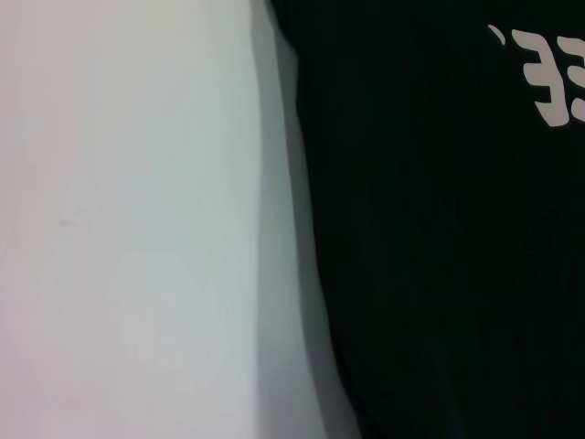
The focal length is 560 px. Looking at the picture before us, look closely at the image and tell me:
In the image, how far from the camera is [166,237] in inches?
7.02

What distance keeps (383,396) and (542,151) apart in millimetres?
149

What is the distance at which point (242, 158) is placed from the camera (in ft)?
0.66

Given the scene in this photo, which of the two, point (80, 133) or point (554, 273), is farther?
point (554, 273)

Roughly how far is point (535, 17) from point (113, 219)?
250 mm

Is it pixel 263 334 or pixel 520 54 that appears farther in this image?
pixel 520 54

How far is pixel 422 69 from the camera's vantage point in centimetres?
24.7

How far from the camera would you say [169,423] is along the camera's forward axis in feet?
0.54

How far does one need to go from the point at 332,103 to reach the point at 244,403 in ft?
0.38

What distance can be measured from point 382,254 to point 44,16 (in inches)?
5.44

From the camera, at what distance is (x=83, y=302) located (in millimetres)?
162

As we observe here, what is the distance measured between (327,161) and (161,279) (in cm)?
7.7

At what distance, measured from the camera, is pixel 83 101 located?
0.18 m

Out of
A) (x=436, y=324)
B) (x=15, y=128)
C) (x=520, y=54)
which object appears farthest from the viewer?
(x=520, y=54)

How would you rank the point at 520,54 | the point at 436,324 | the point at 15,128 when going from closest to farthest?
the point at 15,128 < the point at 436,324 < the point at 520,54

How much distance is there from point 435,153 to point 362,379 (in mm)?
103

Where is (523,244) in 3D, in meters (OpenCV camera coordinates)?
(0.103, 0.010, 0.245)

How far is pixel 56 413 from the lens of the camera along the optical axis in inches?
6.00

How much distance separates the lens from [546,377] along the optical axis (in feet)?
0.76

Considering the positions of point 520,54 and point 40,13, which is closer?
point 40,13

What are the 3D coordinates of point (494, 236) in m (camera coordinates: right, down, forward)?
(0.089, 0.006, 0.240)

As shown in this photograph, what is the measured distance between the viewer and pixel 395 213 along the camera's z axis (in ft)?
0.70

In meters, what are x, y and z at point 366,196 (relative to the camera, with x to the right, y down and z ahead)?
(0.030, -0.010, 0.209)
